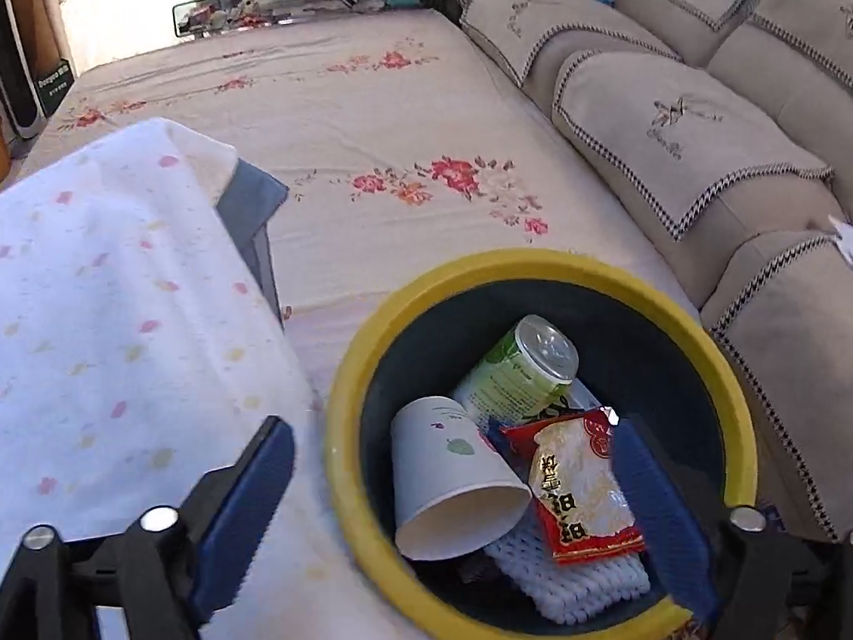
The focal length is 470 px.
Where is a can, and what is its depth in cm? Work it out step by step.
Pixel: (520, 374)
Edges: (491, 350), (547, 406)
Apparent span = √((547 − 491)² + (406 − 350)²) = 79 px
Actual span ≈ 5.0 cm
Depth = focal length × actual span / apparent span = 470 × 5.0 / 79 = 29.7 cm
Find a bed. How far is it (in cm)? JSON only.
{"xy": [376, 140], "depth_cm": 117.6}
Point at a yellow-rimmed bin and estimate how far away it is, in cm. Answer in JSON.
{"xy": [346, 412], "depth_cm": 20.7}
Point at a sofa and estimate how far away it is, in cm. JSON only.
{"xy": [792, 170], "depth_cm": 80.4}
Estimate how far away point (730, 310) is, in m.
0.746
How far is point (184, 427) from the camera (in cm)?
14.5
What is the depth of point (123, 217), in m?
0.199
